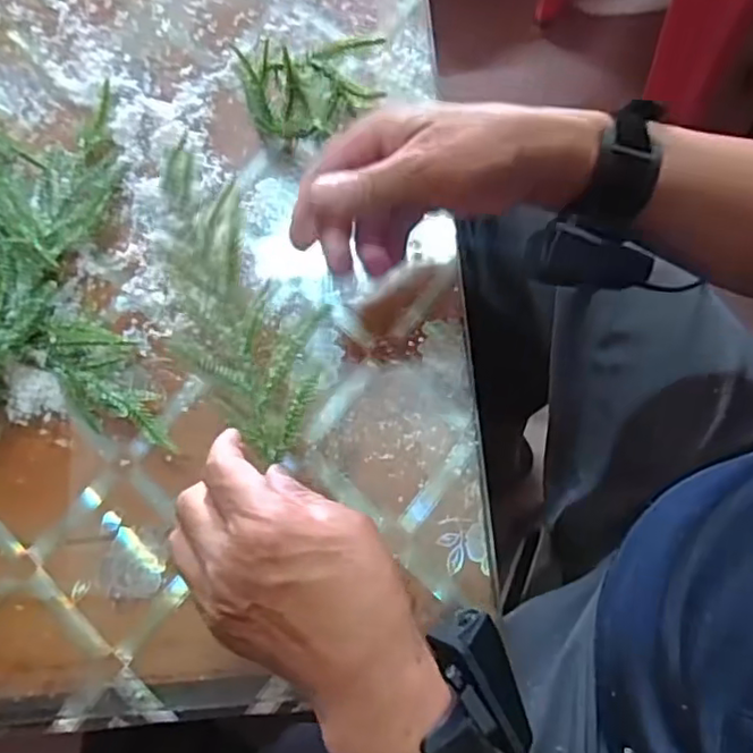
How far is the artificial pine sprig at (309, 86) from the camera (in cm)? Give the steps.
Endpoints: (243, 92), (382, 93)
Real size ~ 10.0 cm
Size in the image = sqrt((382 - 243)**2 + (93 - 92)**2) = 139 px
Focal length ~ 690 px
Depth = focal length * real size / size in the image = 690 * 10.0 / 139 = 49.6 cm
